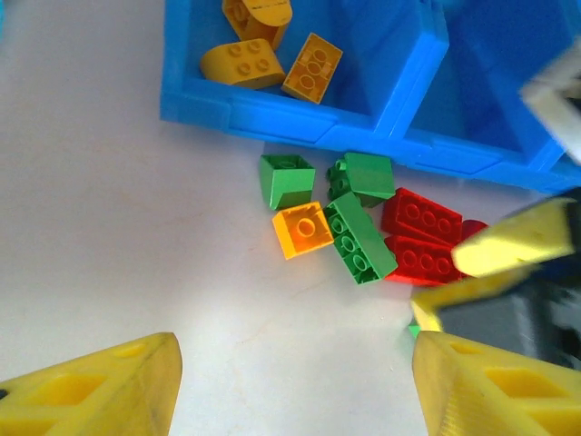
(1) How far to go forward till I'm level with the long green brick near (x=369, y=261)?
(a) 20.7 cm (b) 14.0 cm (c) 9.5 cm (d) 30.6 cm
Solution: (b)
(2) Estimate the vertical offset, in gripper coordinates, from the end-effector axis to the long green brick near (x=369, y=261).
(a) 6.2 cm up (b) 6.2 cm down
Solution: (b)
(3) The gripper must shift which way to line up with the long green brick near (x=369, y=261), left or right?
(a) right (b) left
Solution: (a)
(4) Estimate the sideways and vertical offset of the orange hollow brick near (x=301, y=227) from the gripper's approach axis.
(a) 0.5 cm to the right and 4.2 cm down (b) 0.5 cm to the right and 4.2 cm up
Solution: (a)
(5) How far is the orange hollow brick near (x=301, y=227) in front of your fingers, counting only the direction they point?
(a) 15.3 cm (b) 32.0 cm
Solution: (a)
